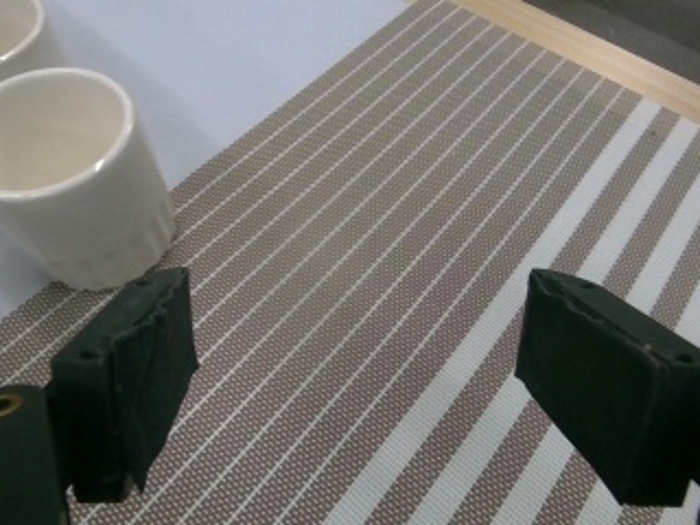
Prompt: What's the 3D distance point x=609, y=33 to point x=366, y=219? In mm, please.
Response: 1568 millimeters

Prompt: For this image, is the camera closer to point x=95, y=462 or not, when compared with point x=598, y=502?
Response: yes

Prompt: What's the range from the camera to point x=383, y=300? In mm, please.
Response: 212 millimeters

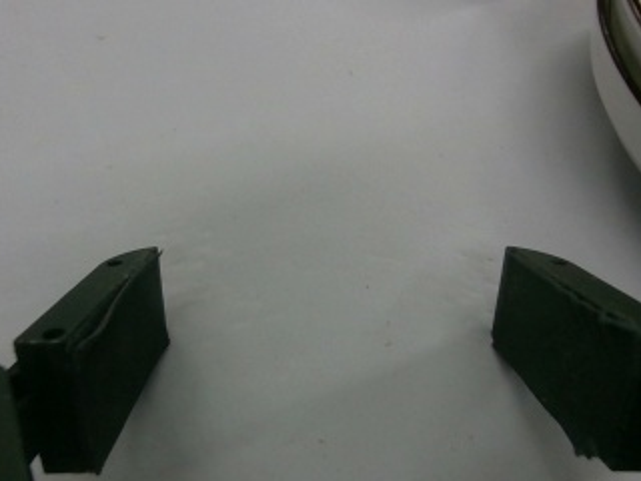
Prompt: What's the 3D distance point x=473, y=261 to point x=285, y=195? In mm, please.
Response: 56 millimeters

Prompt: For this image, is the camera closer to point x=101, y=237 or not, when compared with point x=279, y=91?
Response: yes

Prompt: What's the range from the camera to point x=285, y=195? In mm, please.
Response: 127 millimeters

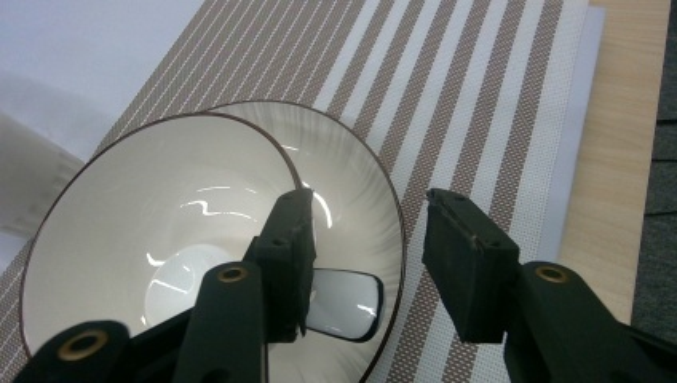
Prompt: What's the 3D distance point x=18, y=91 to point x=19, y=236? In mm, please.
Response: 172 millimeters

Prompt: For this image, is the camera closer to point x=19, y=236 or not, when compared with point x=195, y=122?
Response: no

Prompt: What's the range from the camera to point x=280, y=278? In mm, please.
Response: 73 millimeters

